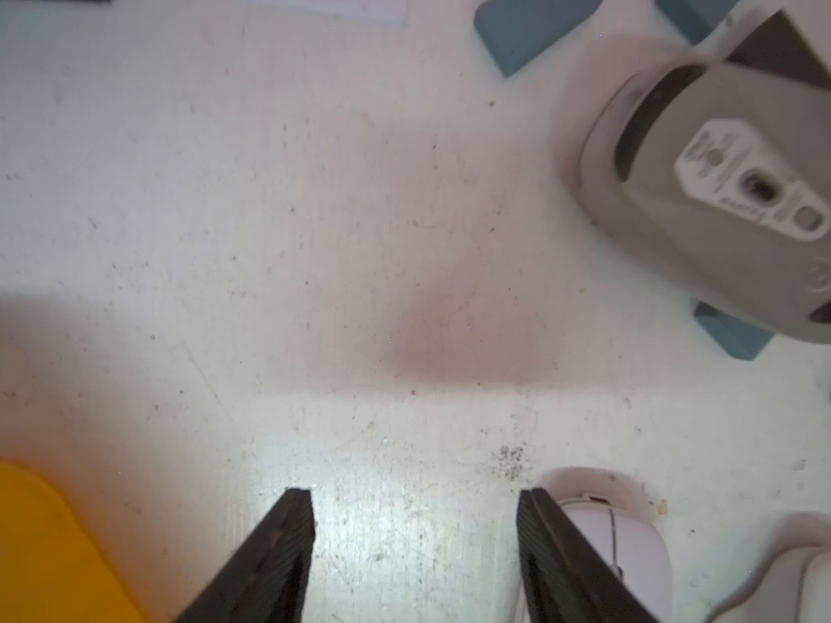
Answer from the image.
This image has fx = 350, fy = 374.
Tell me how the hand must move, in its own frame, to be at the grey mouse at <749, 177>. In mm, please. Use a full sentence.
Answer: Go 107 mm to the right, 73 mm up and 59 mm forward.
